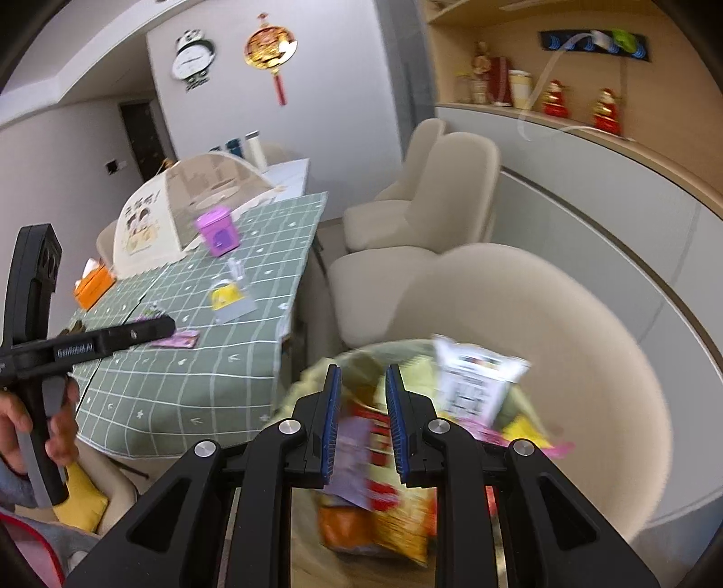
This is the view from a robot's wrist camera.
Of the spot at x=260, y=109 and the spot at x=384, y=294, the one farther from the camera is the spot at x=260, y=109.
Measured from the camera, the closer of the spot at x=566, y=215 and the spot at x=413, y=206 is the spot at x=566, y=215.
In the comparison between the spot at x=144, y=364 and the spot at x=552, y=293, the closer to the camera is the spot at x=552, y=293.
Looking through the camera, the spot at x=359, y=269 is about 103.1 centimetres away.
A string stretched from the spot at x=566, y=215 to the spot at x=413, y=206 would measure 58.4 centimetres.
